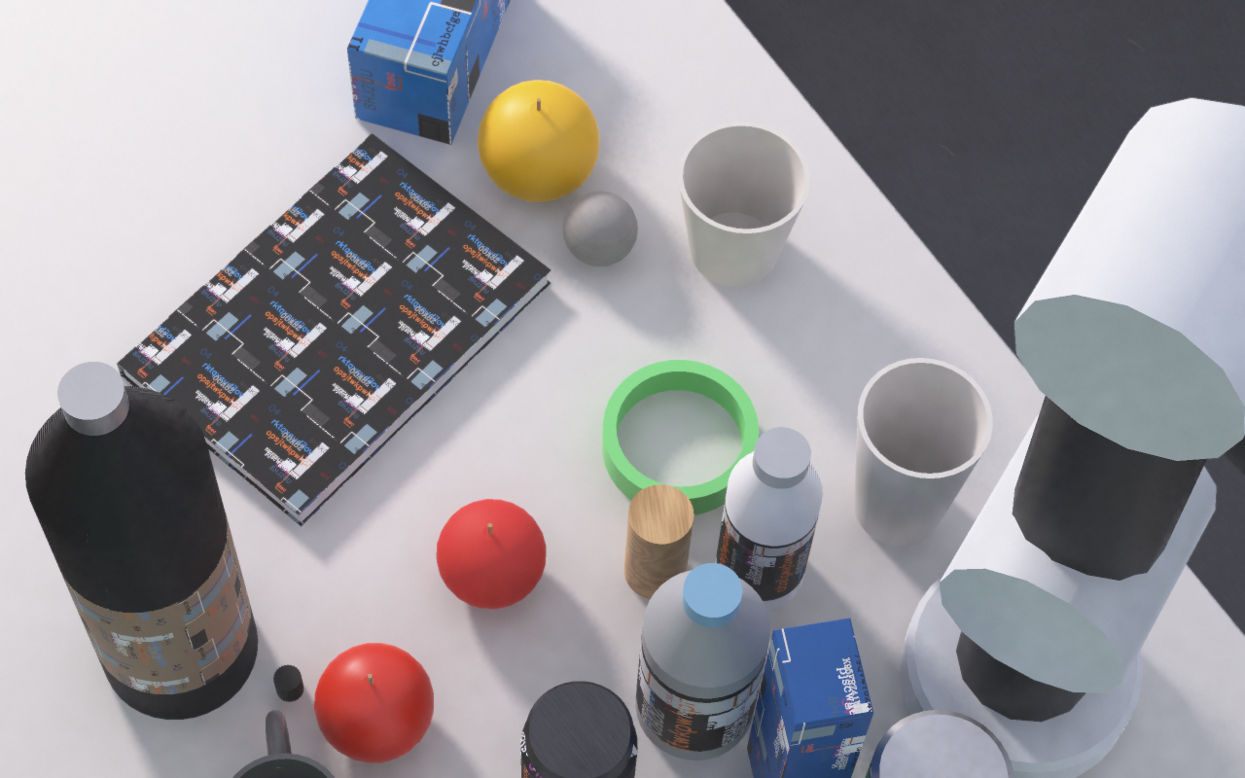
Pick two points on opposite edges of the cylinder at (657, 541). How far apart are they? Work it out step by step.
True size ≈ 3.5 cm
Opposite edges: (627, 539), (690, 544)
Apparent size = √((690 − 627)² + (544 − 539)²) = 63 px
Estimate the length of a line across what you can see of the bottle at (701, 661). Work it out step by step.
True size ≈ 6.5 cm
Opposite edges: (640, 649), (761, 673)
Apparent size = √((761 − 640)² + (673 − 649)²) = 123 px
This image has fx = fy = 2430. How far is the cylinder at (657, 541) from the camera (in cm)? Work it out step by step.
Depth = focal length × true size ÷ apparent size = 2430 × 3.5 ÷ 63 = 135.0 cm
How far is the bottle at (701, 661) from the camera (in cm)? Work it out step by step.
Depth = focal length × true size ÷ apparent size = 2430 × 6.5 ÷ 123 = 128.4 cm
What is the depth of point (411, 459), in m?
1.438
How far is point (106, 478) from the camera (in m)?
1.129
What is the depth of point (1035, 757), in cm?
132.6
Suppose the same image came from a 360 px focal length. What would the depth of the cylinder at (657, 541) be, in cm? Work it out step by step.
Depth = focal length × true size ÷ apparent size = 360 × 3.5 ÷ 63 = 20.0 cm
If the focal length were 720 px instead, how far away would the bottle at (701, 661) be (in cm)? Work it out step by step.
Depth = focal length × true size ÷ apparent size = 720 × 6.5 ÷ 123 = 38.0 cm
